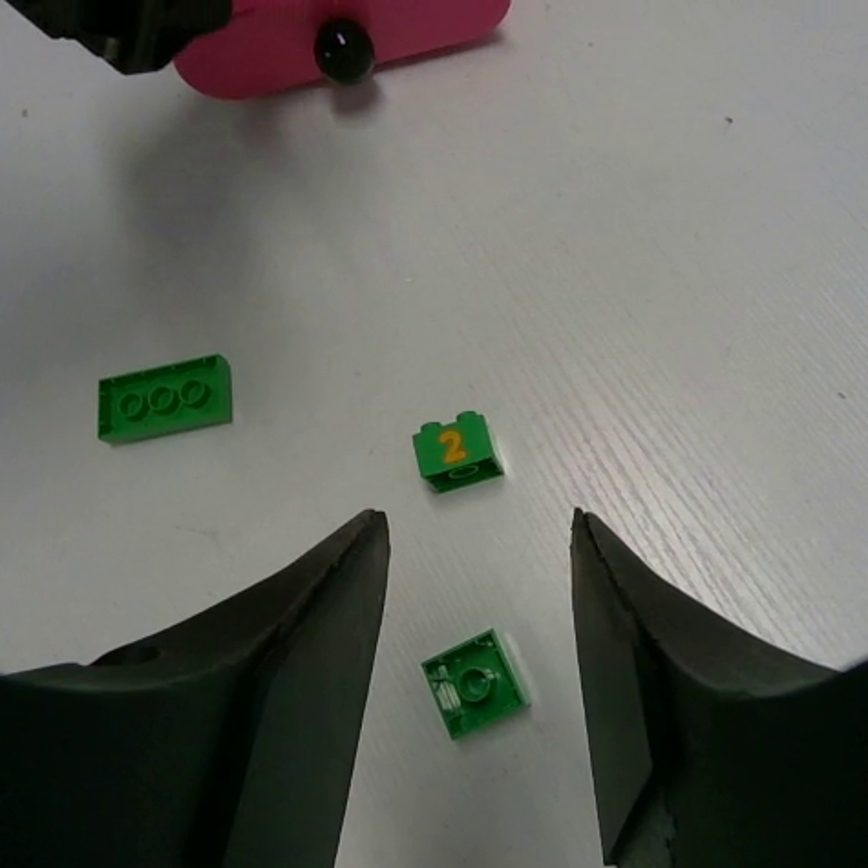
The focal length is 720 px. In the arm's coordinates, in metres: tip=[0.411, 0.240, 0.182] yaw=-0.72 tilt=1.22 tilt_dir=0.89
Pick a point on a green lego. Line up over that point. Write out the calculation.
Green lego: at (176, 397)
Where the gripper would land: (537, 614)
Offset right in the picture: about -0.173 m
Offset up in the picture: about 0.103 m
Picture right, in the arm's axes = (cos(yaw), sin(yaw)) = (cos(-0.72), sin(-0.72)) = (0.752, -0.659)
Picture up, in the arm's axes = (-sin(yaw), cos(yaw)) = (0.659, 0.752)
Move = offset right * picture right + offset up * picture up = -0.173 * (0.752, -0.659) + 0.103 * (0.659, 0.752) = (-0.062, 0.191) m
New position = tip + move = (0.411, 0.240) + (-0.062, 0.191) = (0.349, 0.431) m
Distance to move = sqrt((-0.062)^2 + 0.191^2) = 0.201 m
Lined up to begin with (within 0.02 m)? 0.201 >= 0.02, so no
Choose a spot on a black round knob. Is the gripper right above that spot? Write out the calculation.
Black round knob: at (344, 46)
Where the gripper would land: (537, 614)
Offset right in the picture: about -0.090 m
Offset up in the picture: about 0.274 m
Picture right, in the arm's axes = (cos(yaw), sin(yaw)) = (cos(-0.72), sin(-0.72)) = (0.752, -0.659)
Picture up, in the arm's axes = (-sin(yaw), cos(yaw)) = (0.659, 0.752)
Move = offset right * picture right + offset up * picture up = -0.090 * (0.752, -0.659) + 0.274 * (0.659, 0.752) = (0.113, 0.265) m
New position = tip + move = (0.411, 0.240) + (0.113, 0.265) = (0.524, 0.505) m
Distance to move = sqrt(0.113^2 + 0.265^2) = 0.288 m
Lined up (within 0.02 m)? 0.288 >= 0.02, so no
